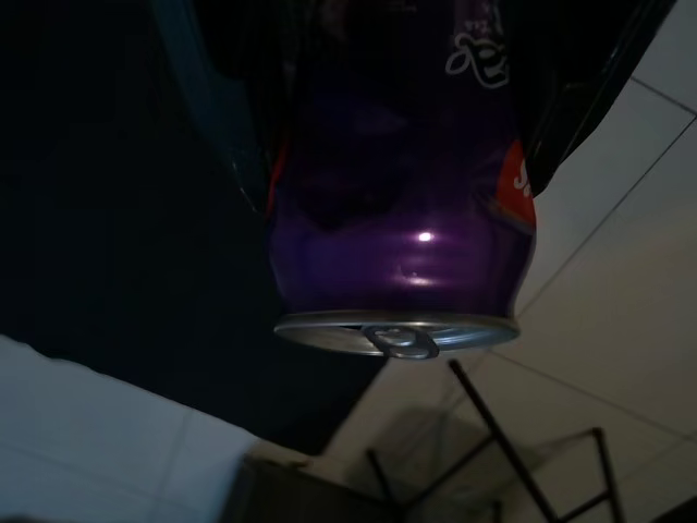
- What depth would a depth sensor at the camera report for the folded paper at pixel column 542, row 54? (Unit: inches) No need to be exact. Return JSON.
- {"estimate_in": null}
- Point to a purple can, then give the depth in inches. Return JSON.
- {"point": [401, 217], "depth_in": 3}
- What's the depth to point column 380, row 305? (Unit: inches) No need to be exact. Return JSON.
- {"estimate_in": 3}
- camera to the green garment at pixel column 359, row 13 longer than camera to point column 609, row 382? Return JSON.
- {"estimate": null}
